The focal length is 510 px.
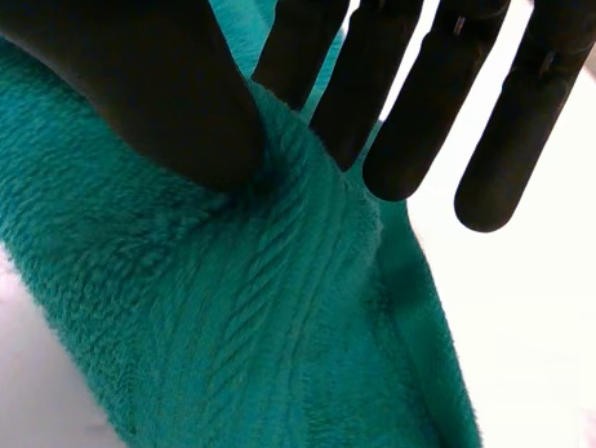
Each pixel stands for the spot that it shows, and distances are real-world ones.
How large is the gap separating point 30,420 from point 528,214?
26.5 centimetres

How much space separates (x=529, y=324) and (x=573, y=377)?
3.0 cm

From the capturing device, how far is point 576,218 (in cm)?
31.7

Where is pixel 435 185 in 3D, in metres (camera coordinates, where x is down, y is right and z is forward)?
(-0.020, 0.072, 0.263)

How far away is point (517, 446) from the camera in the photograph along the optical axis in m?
0.19

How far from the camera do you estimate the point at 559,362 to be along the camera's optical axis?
0.23 meters

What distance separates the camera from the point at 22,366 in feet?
0.41

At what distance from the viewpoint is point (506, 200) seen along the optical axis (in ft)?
0.39

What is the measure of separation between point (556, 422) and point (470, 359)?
0.154 ft

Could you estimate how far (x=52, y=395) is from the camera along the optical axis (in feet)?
0.41

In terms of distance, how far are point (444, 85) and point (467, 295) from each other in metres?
0.12

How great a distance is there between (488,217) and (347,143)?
4.1cm

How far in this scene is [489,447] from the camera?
0.596ft

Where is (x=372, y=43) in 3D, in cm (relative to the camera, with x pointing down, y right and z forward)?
(-4.6, 1.9, 12.9)

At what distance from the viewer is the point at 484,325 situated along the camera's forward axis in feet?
0.71

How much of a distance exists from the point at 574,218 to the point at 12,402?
315 millimetres

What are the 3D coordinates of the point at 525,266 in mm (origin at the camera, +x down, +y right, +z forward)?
(22, 118, 256)

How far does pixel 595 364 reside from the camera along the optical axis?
238 mm
